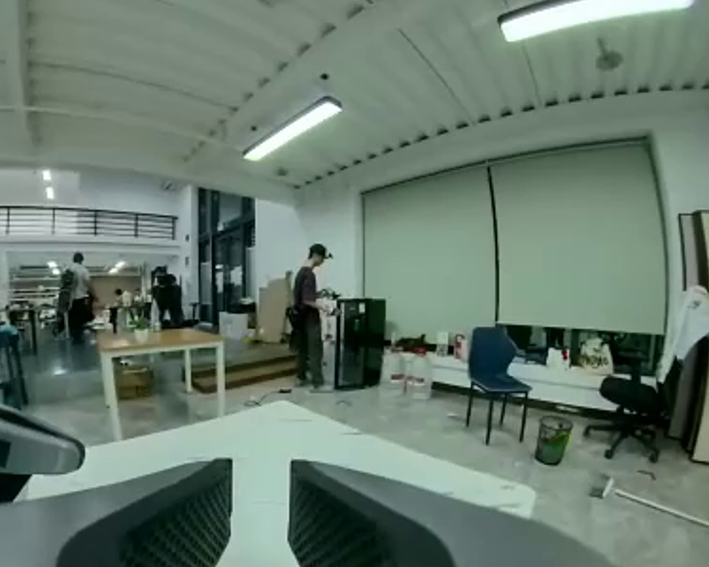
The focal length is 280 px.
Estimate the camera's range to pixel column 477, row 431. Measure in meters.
Pixel column 477, row 431 sits about 2.238m away.
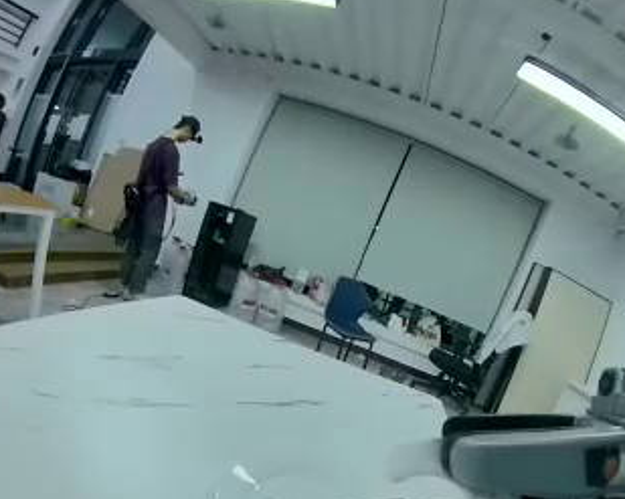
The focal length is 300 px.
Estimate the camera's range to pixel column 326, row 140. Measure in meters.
Pixel column 326, row 140 sits about 3.968m away.
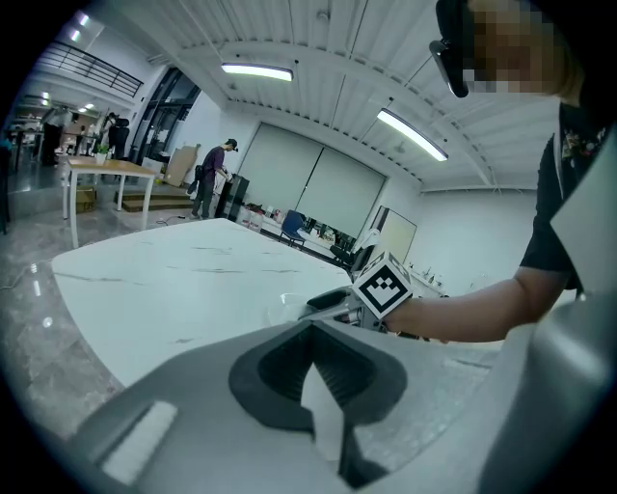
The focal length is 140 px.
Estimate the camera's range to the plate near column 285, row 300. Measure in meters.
The plate near column 285, row 300 sits about 0.329m away.
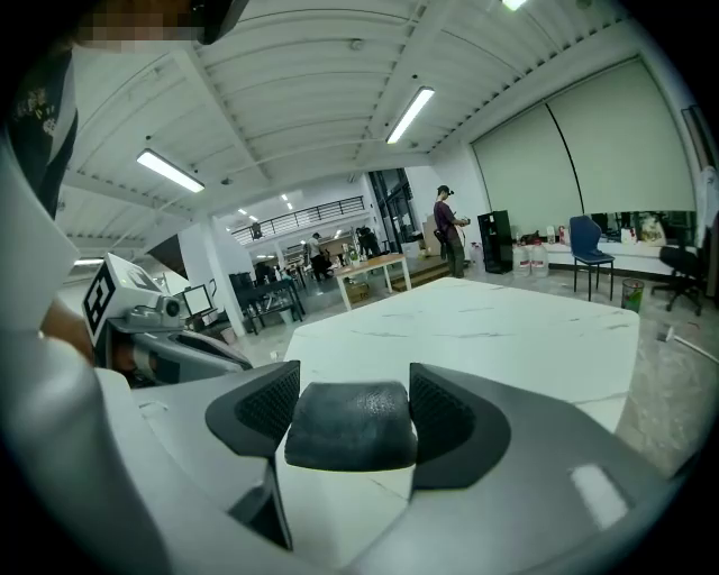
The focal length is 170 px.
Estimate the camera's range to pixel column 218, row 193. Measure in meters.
Pixel column 218, row 193 sits about 2.606m away.
